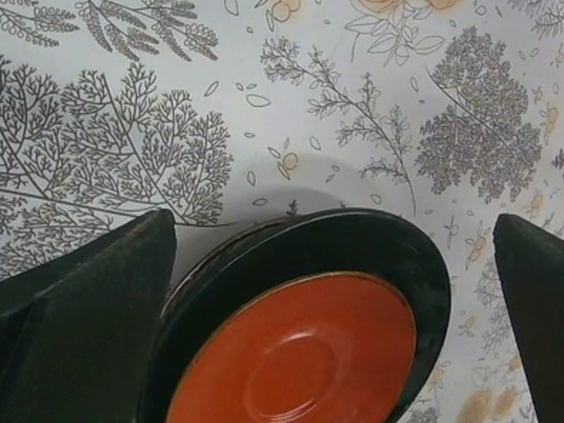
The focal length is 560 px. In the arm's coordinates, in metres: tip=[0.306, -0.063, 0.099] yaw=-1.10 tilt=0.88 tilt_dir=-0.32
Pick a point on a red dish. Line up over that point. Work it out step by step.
Red dish: pixel (297, 380)
Spot straight below the gripper: (191, 154)
Error right in the picture ≈ 0.033 m
Error up in the picture ≈ -0.108 m
Picture right, in the arm's axes = (cos(yaw), sin(yaw)) = (cos(-1.10), sin(-1.10)) = (0.454, -0.891)
Picture up, in the arm's axes = (-sin(yaw), cos(yaw)) = (0.891, 0.454)
Move = error right · picture right + error up · picture up = 0.033 · (0.454, -0.891) + (-0.108) · (0.891, 0.454) = (-0.081, -0.078) m
New position = tip + move = (0.306, -0.063) + (-0.081, -0.078) = (0.225, -0.141) m
Length of the move = √((-0.081)² + (-0.078)²) = 0.112 m
Lined up already (within 0.02 m)? 0.112 ≥ 0.02, so no
